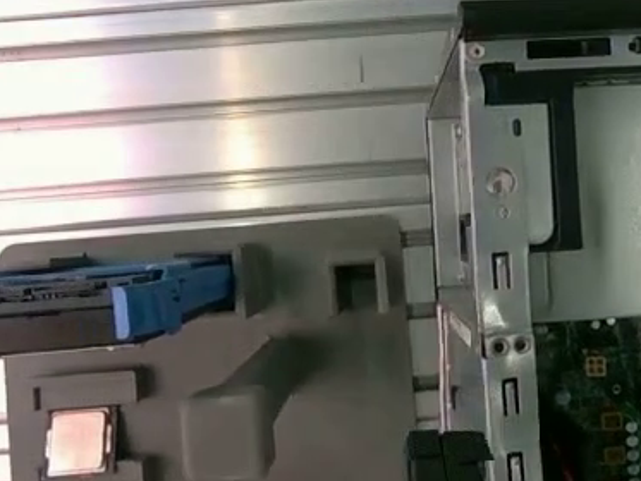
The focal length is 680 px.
> To group a napkin with the disk, which side of the photo, right or left, should it be placed on? Answer in JSON.
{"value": "left"}
> First claim: the processor chip at (x=78, y=440) is nearer the camera than the disk. Second claim: the disk is nearer the camera than the processor chip at (x=78, y=440). Which is true, the first claim or the second claim? Answer in JSON.
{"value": "the second claim"}
